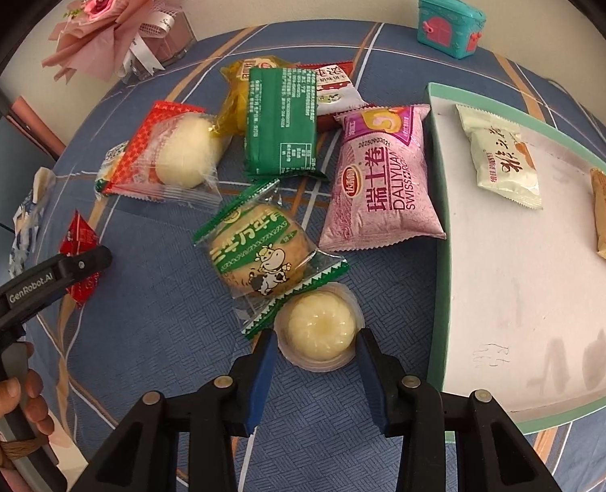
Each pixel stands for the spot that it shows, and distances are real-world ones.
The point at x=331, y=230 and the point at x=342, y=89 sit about 0.118 m from each other.
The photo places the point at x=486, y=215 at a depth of 0.130 m.
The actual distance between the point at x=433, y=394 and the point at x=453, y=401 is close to 0.011 m.
